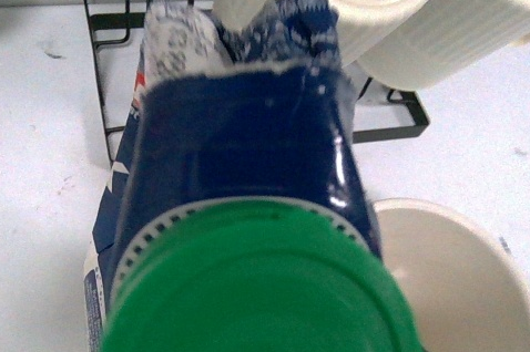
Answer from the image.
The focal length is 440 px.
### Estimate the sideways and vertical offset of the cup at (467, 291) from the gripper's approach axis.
Right by 10.7 centimeters, down by 6.7 centimeters.

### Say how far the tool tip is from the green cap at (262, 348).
Roughly 4.3 centimeters.

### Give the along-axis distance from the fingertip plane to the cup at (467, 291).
Roughly 8.2 centimeters.

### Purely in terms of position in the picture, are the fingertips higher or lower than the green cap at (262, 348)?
Higher.

